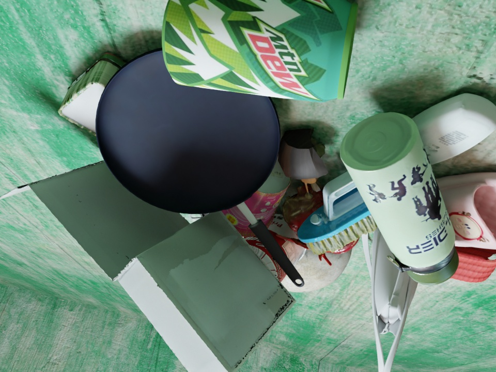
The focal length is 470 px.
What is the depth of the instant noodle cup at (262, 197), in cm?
63.9
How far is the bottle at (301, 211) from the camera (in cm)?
67.7
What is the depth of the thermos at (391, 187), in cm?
52.0
